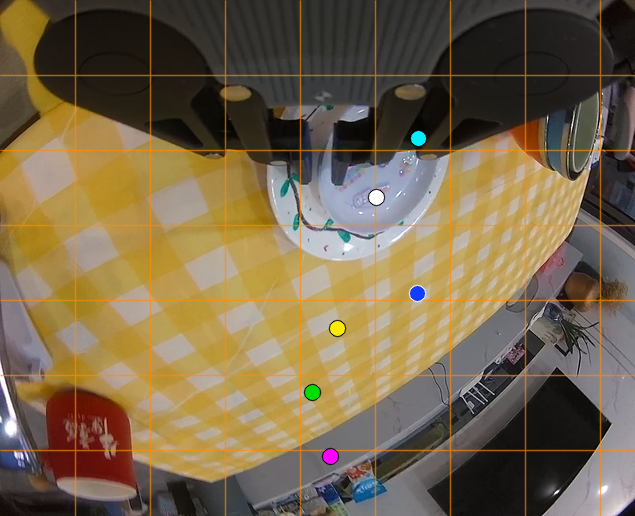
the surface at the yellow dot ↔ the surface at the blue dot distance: 11.5 centimetres
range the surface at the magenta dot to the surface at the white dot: 160.3 centimetres
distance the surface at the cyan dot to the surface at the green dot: 37.3 centimetres
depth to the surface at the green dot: 37.5 centimetres
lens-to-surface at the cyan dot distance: 8.6 centimetres
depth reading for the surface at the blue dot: 35.7 centimetres
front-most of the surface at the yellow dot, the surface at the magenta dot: The surface at the yellow dot
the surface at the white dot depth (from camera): 19.2 centimetres
